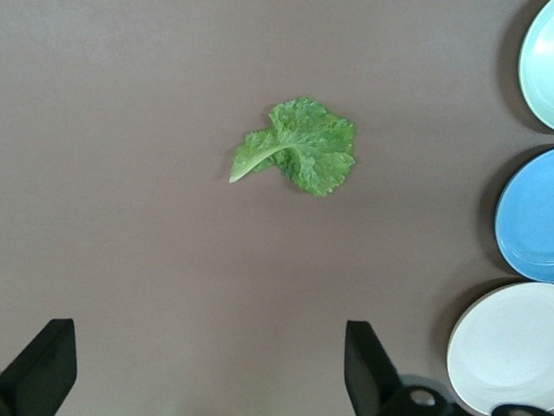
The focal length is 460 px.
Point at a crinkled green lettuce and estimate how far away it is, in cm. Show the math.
Position in the image: (307, 142)
Edges: (244, 136), (352, 152)
Size in pixels = sqrt((352 - 244)^2 + (152 - 136)^2) = 109 px
True size ≈ 14.2 cm
Depth = focal length * true size / size in pixels = 460 * 14.2 / 109 = 59.9 cm
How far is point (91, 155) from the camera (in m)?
0.608
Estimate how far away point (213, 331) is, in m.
0.673
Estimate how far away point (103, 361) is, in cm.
68.1
